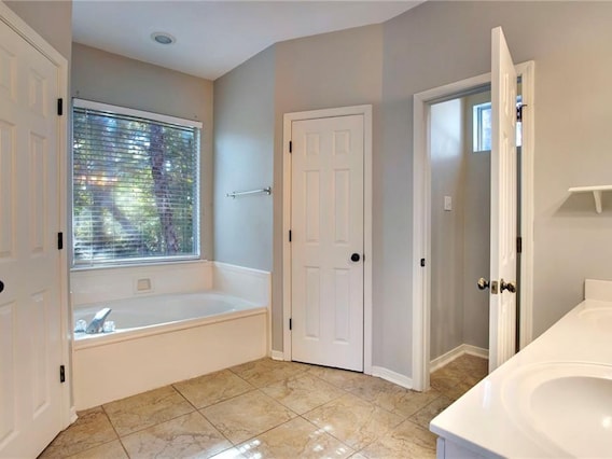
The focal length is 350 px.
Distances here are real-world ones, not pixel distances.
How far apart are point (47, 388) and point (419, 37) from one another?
297 cm

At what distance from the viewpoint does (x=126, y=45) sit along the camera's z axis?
2.99 meters

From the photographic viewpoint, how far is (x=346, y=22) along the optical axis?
101 inches

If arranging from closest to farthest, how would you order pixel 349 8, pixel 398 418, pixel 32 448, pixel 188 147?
1. pixel 32 448
2. pixel 398 418
3. pixel 349 8
4. pixel 188 147

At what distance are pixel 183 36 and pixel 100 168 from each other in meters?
1.33

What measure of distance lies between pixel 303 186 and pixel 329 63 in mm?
970

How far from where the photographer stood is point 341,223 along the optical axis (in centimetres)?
271

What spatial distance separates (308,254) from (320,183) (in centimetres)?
57

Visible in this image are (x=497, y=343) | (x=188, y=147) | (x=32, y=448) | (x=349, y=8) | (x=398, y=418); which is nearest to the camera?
(x=497, y=343)

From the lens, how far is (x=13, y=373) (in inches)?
61.2

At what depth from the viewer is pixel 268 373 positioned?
2.66 meters

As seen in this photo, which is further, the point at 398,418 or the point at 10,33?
the point at 398,418

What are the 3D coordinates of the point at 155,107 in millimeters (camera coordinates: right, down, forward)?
(-1434, -1168, 3391)

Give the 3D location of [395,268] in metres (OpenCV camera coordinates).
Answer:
(0.63, 0.28, 2.48)

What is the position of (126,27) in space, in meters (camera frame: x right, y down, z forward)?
(-1.37, -1.54, 2.71)

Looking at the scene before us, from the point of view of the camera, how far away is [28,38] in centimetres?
162

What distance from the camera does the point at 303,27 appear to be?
2.67 meters

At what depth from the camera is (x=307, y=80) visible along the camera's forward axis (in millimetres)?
2819

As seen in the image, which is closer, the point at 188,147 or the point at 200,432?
the point at 200,432

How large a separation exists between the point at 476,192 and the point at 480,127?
0.57 metres

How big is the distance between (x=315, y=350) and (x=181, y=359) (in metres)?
1.00

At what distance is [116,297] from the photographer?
3.14m

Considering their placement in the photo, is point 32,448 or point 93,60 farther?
point 93,60
